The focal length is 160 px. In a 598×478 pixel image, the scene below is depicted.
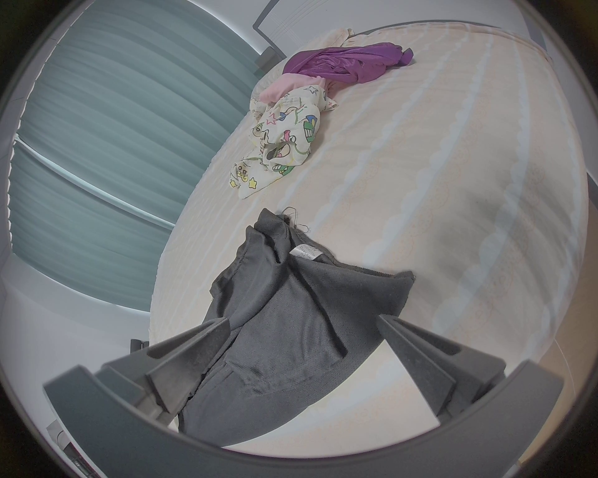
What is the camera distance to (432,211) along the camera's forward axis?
110mm

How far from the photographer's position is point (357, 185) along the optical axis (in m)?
0.171

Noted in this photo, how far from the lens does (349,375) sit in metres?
0.100

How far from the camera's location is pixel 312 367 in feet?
0.377

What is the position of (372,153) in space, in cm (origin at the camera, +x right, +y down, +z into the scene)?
(8.9, -10.3, 17.2)

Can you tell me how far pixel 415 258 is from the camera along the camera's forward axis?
10.9 cm

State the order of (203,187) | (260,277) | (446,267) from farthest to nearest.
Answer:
(203,187), (260,277), (446,267)

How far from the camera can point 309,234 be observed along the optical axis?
0.628 ft

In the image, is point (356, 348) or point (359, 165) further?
point (359, 165)

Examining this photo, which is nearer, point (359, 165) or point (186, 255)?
point (359, 165)

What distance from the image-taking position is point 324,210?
190 mm

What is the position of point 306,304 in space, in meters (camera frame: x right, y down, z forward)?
(0.007, 0.062, 0.145)

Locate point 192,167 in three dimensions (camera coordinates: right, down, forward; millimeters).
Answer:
(-977, -653, 1249)

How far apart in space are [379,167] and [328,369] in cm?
20.3

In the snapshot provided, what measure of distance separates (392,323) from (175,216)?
6.149ft

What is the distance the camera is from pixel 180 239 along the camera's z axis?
0.728m

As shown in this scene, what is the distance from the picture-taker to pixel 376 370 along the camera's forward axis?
0.092m

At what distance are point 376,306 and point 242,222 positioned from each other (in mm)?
275

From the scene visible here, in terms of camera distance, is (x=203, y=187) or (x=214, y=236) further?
(x=203, y=187)

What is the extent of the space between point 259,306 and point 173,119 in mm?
1652

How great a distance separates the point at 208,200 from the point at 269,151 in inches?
16.96

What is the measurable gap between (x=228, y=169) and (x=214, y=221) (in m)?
0.256

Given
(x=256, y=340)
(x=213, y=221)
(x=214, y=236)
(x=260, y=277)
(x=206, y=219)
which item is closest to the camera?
(x=256, y=340)
